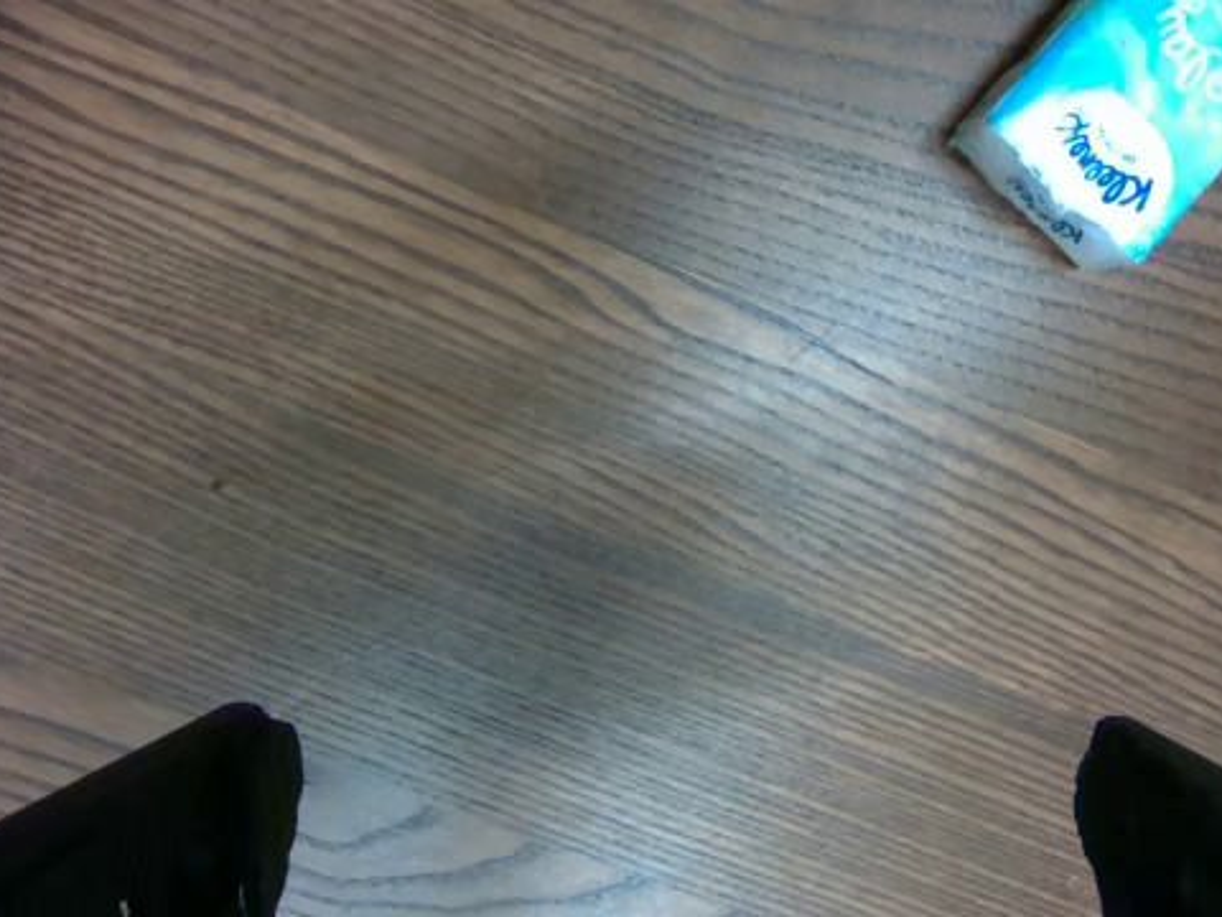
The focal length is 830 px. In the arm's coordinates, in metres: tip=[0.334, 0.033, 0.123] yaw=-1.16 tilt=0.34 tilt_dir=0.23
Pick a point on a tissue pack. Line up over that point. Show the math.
Tissue pack: pixel (1121, 115)
Where the gripper would land: (646, 528)
Gap right in the image: about 0.107 m
Gap up in the image: about 0.102 m
Image right, in the arm's axes = (cos(yaw), sin(yaw)) = (cos(-1.16), sin(-1.16)) = (0.399, -0.917)
Image up, in the arm's axes = (-sin(yaw), cos(yaw)) = (0.917, 0.399)
Move = gap right * image right + gap up * image up = 0.107 * (0.399, -0.917) + 0.102 * (0.917, 0.399) = (0.136, -0.057) m
New position = tip + move = (0.334, 0.033) + (0.136, -0.057) = (0.470, -0.024) m
Length of the move = sqrt(0.136^2 + (-0.057)^2) = 0.147 m
Lined up before the move (within 0.02 m)? 0.147 >= 0.02, so no
